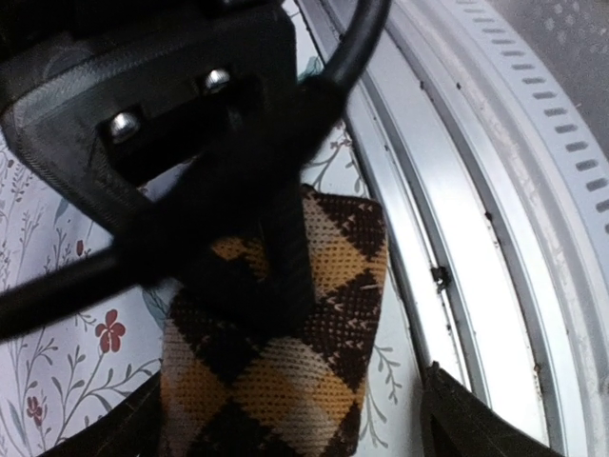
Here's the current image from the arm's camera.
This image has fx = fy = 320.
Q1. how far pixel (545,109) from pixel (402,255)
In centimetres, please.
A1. Approximately 11.3 cm

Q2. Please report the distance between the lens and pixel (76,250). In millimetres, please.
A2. Approximately 136 mm

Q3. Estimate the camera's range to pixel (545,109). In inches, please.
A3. Approximately 5.0 in

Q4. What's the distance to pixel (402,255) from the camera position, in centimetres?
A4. Approximately 11.5 cm

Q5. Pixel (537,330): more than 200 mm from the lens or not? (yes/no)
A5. No

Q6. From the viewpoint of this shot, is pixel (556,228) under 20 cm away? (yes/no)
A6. Yes

